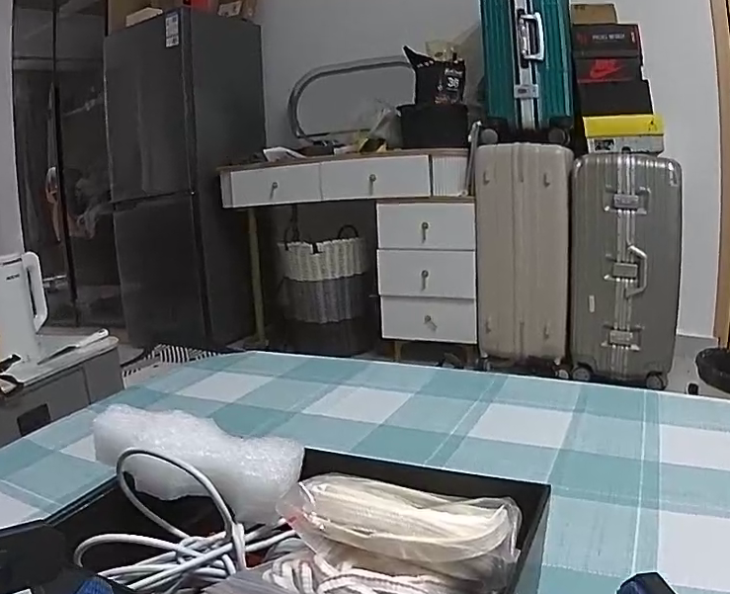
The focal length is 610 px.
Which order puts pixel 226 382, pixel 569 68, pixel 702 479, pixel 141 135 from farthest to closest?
pixel 141 135
pixel 569 68
pixel 226 382
pixel 702 479

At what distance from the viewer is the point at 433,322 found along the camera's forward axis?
2037mm

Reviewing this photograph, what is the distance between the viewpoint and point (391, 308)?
209.7 cm

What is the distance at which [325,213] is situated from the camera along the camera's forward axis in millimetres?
2517

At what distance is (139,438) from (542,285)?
1738 mm

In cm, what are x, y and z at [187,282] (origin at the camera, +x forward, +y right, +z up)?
(239.5, -71.6, 7.4)

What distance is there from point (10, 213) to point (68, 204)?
47.8 cm

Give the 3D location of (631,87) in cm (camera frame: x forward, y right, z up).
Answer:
(173.2, 83.4, 70.1)

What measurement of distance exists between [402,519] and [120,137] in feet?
8.48

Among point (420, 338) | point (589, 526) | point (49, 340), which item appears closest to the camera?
point (589, 526)

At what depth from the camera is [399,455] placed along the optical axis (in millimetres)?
419

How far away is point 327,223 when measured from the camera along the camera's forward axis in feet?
8.29

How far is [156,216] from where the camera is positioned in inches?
94.33

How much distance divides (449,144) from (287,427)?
64.87 inches

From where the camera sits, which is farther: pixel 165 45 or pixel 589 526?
pixel 165 45

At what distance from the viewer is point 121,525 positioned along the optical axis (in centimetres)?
23.4

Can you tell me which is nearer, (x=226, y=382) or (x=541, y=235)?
(x=226, y=382)

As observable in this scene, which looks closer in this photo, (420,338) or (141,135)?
(420,338)

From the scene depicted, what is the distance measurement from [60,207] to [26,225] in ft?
1.03

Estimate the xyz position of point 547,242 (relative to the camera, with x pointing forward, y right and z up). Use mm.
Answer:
(1814, 558, 179)

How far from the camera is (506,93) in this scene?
182.0 centimetres

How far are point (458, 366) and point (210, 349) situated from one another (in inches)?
40.03

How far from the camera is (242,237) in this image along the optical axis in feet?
8.05
